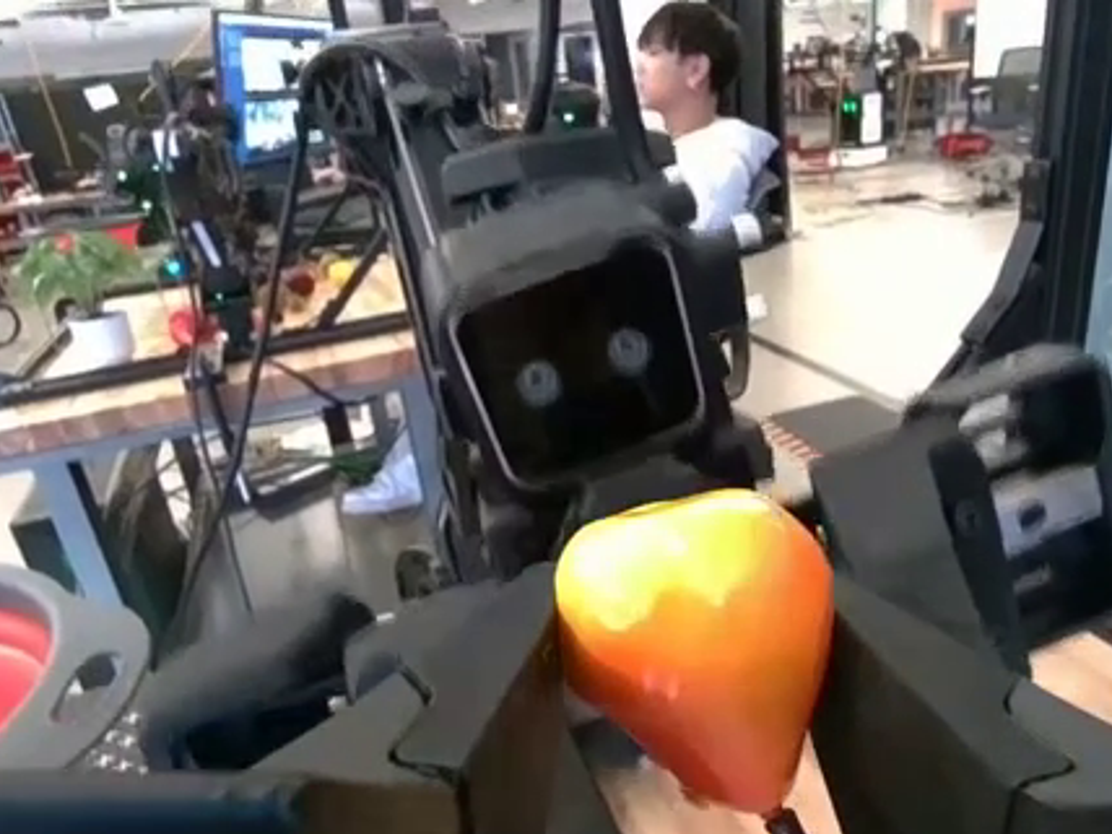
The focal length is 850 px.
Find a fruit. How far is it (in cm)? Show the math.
Position in the image: (697, 637)
Edge pixels: (599, 709), (821, 689)
Size in the image = √((821 − 599)² + (709 − 689)²) = 223 px
Actual size ≈ 2.4 cm
Depth = focal length × actual size ÷ size in the image = 850 × 2.4 ÷ 223 = 9.1 cm
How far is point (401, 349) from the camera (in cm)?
143.6
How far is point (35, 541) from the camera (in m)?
1.759
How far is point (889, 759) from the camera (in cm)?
7.8
